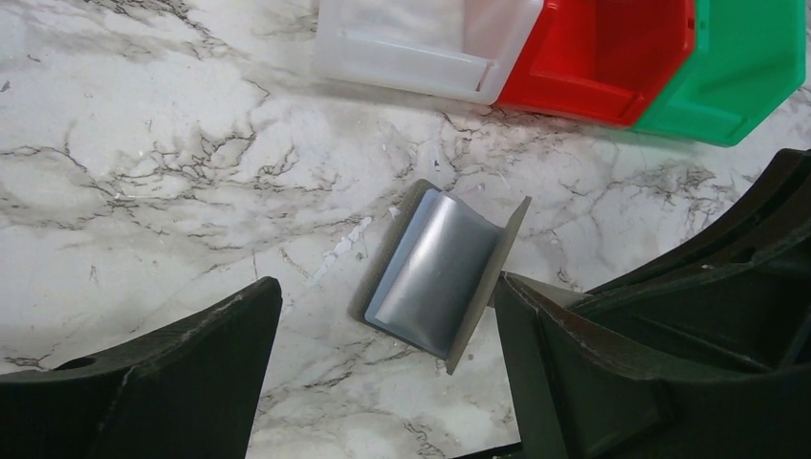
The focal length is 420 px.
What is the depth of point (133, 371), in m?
0.069
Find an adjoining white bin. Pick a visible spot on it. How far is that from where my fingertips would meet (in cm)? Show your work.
Where the fingertips would meet: at (389, 286), depth ~ 14.9 cm
Adjoining white bin: at (379, 48), depth ~ 23.1 cm
Forward = object depth - fingertip depth = 23.1 - 14.9 = 8.2 cm
Right of the fingertips ~ -1.0 cm
Down from the fingertips ~ -12.3 cm
Total distance = sqrt(forward**2 + right**2 + down**2) = sqrt(8.2**2 + (-1.0)**2 + (-12.3)**2) = 14.8 cm
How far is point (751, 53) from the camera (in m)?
0.342
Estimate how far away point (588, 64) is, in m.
0.341
